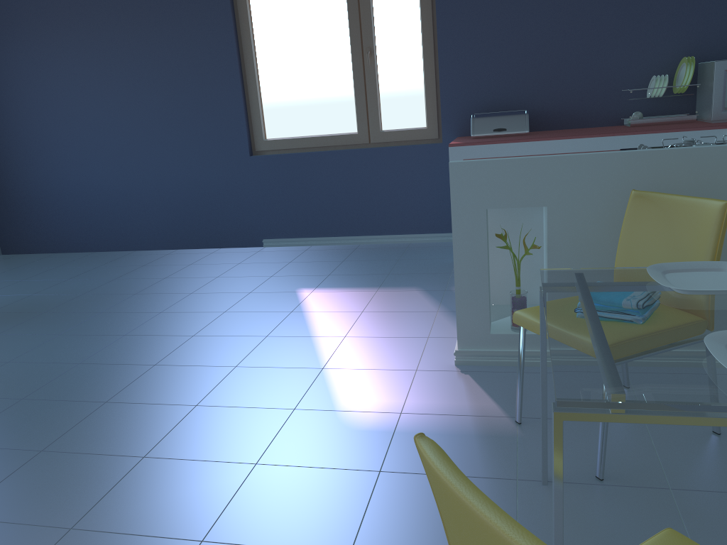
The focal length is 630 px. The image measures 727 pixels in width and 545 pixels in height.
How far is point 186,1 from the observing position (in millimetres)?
4598

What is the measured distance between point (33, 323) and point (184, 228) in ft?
5.79

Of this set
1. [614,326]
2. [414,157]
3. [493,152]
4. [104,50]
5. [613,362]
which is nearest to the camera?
[613,362]

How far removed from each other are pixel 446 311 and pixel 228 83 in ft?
8.69

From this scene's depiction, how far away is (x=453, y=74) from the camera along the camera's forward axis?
14.1 ft

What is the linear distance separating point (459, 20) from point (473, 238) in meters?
2.43

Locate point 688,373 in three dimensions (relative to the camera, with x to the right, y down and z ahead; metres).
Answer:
(0.50, 0.16, 0.98)

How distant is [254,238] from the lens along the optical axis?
16.4 feet

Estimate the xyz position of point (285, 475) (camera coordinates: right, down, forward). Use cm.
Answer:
(-23, 60, 185)

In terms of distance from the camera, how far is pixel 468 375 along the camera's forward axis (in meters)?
2.41

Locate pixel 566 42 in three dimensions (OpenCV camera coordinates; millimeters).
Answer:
(1319, -1500, 4098)

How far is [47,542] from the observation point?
1.64m

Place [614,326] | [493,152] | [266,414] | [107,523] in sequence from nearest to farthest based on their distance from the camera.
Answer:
[614,326] < [107,523] < [266,414] < [493,152]

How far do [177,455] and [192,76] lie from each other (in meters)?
3.49

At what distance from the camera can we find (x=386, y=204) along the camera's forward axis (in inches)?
184

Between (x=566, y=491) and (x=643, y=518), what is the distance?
20 cm

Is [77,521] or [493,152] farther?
[493,152]

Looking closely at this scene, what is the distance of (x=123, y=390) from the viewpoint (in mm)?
2538

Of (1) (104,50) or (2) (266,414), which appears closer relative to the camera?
(2) (266,414)

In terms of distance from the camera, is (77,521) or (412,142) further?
(412,142)

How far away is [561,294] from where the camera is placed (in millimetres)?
1398

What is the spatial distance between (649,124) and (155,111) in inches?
140

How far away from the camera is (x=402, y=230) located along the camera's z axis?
470 cm
